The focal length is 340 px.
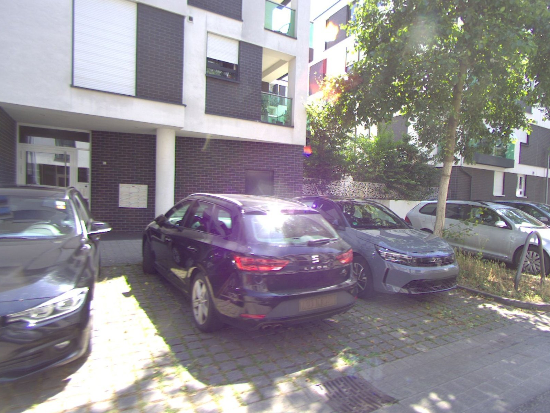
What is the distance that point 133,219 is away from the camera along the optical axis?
10899 mm

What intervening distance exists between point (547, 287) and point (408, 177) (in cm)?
991

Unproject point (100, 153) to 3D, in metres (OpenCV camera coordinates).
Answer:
(-5.35, -1.56, 10.66)

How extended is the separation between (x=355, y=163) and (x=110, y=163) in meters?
9.91

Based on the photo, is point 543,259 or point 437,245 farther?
point 543,259

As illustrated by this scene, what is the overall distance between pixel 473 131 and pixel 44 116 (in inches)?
440

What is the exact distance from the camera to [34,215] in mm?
5176

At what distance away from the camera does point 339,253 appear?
3.69 meters

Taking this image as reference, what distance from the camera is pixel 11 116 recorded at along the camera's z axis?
9.17m

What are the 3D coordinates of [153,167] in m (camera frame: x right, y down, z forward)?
(-3.44, -1.06, 9.78)

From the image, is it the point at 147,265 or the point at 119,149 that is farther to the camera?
the point at 119,149

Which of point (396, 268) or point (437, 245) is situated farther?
point (437, 245)

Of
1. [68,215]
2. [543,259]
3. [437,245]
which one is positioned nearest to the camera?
[68,215]

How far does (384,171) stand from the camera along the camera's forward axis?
13929 millimetres

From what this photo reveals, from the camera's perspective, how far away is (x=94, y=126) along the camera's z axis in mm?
10035

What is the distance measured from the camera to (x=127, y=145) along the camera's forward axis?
35.3 ft

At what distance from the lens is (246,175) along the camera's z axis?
11659 millimetres

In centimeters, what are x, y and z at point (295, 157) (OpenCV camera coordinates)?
(71, -164, 1173)

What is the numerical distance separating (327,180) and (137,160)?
654 cm

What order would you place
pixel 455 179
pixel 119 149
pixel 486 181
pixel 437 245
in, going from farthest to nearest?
pixel 486 181 → pixel 455 179 → pixel 119 149 → pixel 437 245

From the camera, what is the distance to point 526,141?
19232 millimetres

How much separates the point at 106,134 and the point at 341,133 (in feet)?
26.6

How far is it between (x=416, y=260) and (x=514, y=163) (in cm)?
1831
